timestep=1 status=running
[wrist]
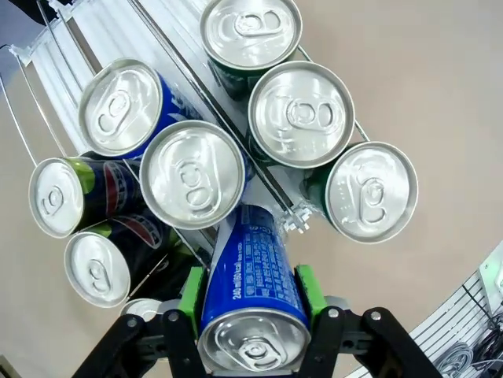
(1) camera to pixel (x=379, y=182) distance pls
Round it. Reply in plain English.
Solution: In camera coordinates, pixel (x=379, y=182) has a depth of 13 cm.
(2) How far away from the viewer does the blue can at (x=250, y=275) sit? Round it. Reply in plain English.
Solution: Along the camera's viewing axis, the blue can at (x=250, y=275) is 12 cm out.
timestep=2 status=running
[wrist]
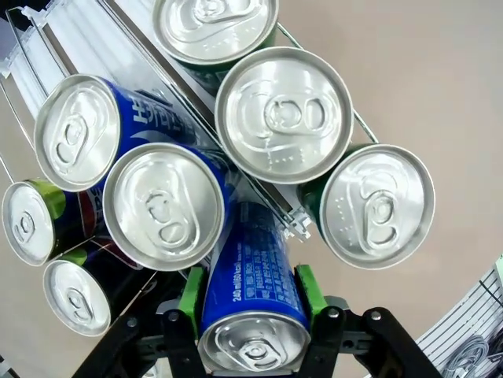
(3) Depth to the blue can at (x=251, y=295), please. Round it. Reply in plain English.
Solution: The camera sees the blue can at (x=251, y=295) at a depth of 10 cm.
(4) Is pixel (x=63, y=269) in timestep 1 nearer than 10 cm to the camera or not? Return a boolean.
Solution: False
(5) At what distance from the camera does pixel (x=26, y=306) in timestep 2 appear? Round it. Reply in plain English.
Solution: Pixel (x=26, y=306) in timestep 2 is at a depth of 28 cm.
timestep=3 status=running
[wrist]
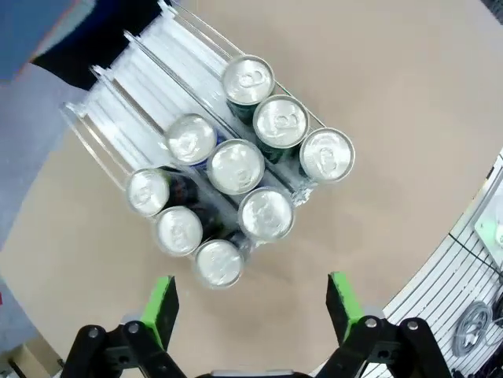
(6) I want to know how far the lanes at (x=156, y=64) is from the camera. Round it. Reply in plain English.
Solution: From where the picture was taken, the lanes at (x=156, y=64) are about 40 cm away.
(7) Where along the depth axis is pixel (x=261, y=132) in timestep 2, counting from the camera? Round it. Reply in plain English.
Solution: Pixel (x=261, y=132) in timestep 2 has a depth from the camera of 10 cm.
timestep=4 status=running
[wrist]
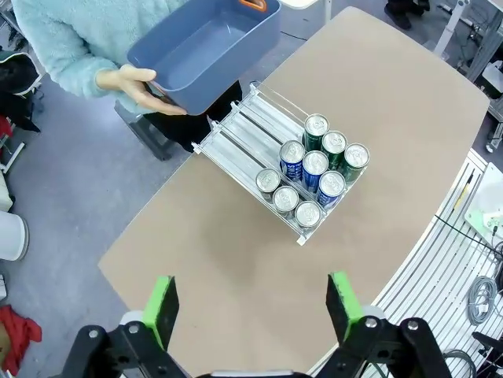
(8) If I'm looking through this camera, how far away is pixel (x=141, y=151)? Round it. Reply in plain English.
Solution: The depth of pixel (x=141, y=151) is 182 cm.
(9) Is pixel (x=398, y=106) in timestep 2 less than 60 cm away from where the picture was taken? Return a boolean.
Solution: True
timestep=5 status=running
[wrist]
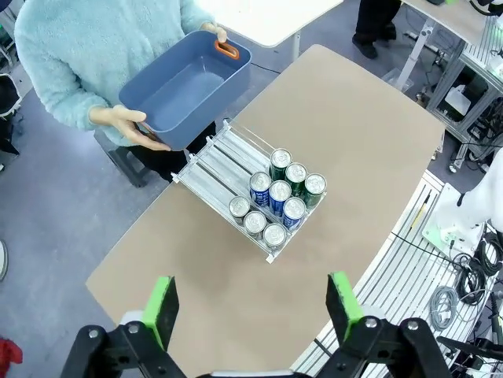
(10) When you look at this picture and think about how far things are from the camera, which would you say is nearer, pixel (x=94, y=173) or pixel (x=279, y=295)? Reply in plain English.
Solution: Of pixel (x=94, y=173) and pixel (x=279, y=295), nearest the camera position is pixel (x=279, y=295).
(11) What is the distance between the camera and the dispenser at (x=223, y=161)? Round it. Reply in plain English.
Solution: The photo places the dispenser at (x=223, y=161) at a depth of 83 cm.
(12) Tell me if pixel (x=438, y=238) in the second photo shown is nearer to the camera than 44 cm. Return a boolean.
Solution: True
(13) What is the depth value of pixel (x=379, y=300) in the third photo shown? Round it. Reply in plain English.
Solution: The estimated depth of pixel (x=379, y=300) in the third photo shown from the camera is 39 cm.
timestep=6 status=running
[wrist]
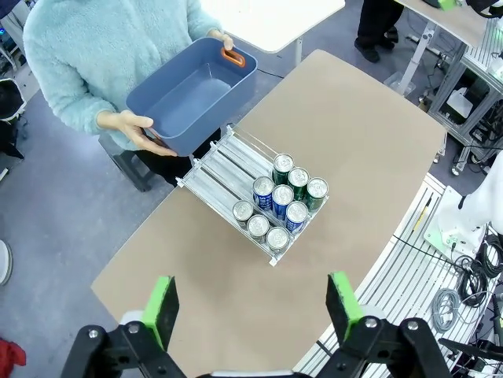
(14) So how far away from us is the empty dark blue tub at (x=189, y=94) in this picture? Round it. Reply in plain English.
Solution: The distance between the lens and the empty dark blue tub at (x=189, y=94) is 68 cm.
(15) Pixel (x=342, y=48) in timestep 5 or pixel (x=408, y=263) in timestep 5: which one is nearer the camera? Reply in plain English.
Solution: Depth-wise, of pixel (x=342, y=48) in timestep 5 and pixel (x=408, y=263) in timestep 5, the nearer is pixel (x=408, y=263) in timestep 5.
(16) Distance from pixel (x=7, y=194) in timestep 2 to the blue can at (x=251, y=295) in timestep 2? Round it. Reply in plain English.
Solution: A straight line from the blue can at (x=251, y=295) in timestep 2 to pixel (x=7, y=194) in timestep 2 would be 16 cm long.
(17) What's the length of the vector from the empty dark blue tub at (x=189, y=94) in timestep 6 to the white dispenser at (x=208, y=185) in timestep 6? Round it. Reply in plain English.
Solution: The empty dark blue tub at (x=189, y=94) in timestep 6 and the white dispenser at (x=208, y=185) in timestep 6 are 28 cm apart.
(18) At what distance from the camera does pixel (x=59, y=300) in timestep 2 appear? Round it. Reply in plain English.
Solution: The estimated depth of pixel (x=59, y=300) in timestep 2 from the camera is 14 cm.
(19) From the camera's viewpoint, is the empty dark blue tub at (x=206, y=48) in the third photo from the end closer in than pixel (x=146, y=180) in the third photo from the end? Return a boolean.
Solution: True
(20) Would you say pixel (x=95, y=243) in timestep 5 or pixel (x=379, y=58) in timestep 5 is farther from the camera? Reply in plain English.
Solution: Of pixel (x=95, y=243) in timestep 5 and pixel (x=379, y=58) in timestep 5, the one sitting further away is pixel (x=379, y=58) in timestep 5.
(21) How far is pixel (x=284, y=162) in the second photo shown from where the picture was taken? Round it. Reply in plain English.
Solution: Measured from the camera, pixel (x=284, y=162) in the second photo shown is 10 cm away.
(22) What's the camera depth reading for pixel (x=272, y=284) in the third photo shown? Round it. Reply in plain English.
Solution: The distance between the lens and pixel (x=272, y=284) in the third photo shown is 40 cm.
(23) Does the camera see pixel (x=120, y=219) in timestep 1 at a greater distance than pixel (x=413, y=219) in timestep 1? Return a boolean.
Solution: False
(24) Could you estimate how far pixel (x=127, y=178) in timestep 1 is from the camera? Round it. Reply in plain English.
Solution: The camera sees pixel (x=127, y=178) in timestep 1 at a depth of 21 cm.
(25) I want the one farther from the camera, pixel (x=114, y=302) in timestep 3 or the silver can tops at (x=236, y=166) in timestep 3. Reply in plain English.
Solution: Of pixel (x=114, y=302) in timestep 3 and the silver can tops at (x=236, y=166) in timestep 3, the more distant from the viewpoint is pixel (x=114, y=302) in timestep 3.
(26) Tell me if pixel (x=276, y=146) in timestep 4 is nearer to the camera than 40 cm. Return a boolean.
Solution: False
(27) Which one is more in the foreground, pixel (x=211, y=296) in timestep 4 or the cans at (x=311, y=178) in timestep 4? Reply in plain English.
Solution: Comparing pixel (x=211, y=296) in timestep 4 with the cans at (x=311, y=178) in timestep 4, the nearer to the camera is the cans at (x=311, y=178) in timestep 4.
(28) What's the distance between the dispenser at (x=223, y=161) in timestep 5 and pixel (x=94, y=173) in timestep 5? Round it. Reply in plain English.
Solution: Measured in 3D, the distance from the dispenser at (x=223, y=161) in timestep 5 to pixel (x=94, y=173) in timestep 5 is 150 cm.
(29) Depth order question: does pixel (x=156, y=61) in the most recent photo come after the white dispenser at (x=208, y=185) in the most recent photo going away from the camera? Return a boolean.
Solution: False
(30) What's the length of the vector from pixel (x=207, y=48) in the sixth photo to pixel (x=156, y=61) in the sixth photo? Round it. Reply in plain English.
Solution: The actual distance between pixel (x=207, y=48) in the sixth photo and pixel (x=156, y=61) in the sixth photo is close to 14 cm.
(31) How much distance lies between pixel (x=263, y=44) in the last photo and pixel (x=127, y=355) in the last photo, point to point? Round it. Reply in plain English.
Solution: The distance separating pixel (x=263, y=44) in the last photo and pixel (x=127, y=355) in the last photo is roughly 117 cm.
